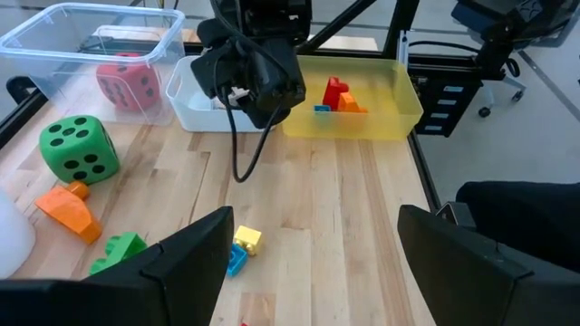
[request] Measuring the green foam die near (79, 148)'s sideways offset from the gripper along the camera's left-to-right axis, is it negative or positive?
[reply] negative
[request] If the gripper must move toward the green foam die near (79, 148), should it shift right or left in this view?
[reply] left
